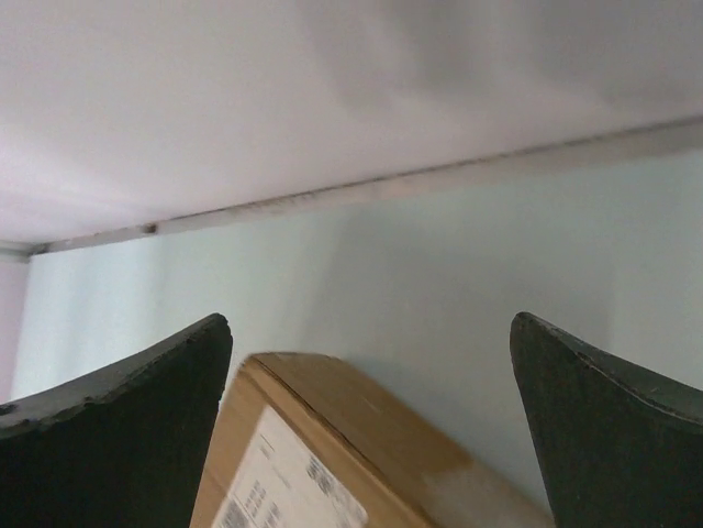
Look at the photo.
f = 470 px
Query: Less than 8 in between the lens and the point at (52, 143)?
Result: no
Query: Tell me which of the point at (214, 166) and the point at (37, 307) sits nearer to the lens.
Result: The point at (214, 166), by the look of it.
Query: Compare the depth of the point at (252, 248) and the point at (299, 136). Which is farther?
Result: I think the point at (252, 248).
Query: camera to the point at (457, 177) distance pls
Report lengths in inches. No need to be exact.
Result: It's roughly 10 in from the lens.
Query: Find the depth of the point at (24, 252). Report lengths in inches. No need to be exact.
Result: Depth: 30 in.
